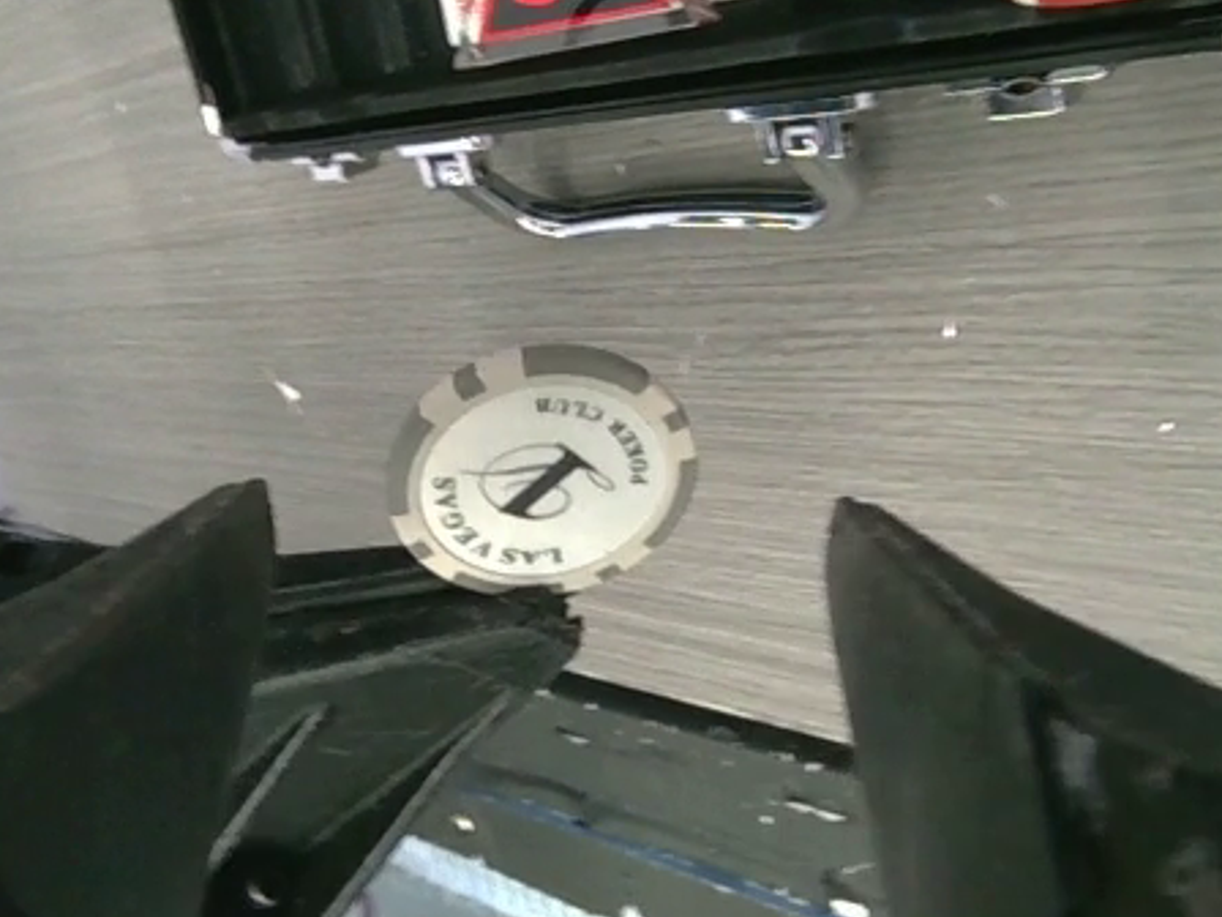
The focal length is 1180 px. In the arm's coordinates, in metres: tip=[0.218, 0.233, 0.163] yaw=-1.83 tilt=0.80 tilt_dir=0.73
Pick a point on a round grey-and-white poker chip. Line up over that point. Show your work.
Round grey-and-white poker chip: at (546, 446)
Spot straight below the gripper: (565, 506)
Offset right in the picture: about -0.001 m
Offset up in the picture: about 0.009 m
Picture right, in the arm's axes = (cos(yaw), sin(yaw)) = (cos(-1.83), sin(-1.83)) = (-0.256, -0.967)
Picture up, in the arm's axes = (-sin(yaw), cos(yaw)) = (0.967, -0.256)
Move = offset right * picture right + offset up * picture up = -0.001 * (-0.256, -0.967) + 0.009 * (0.967, -0.256) = (0.009, -0.001) m
New position = tip + move = (0.218, 0.233) + (0.009, -0.001) = (0.227, 0.232) m
Distance to move = sqrt(0.009^2 + (-0.001)^2) = 0.009 m
Lined up before moving (within 0.02 m)? 0.009 < 0.02, so yes
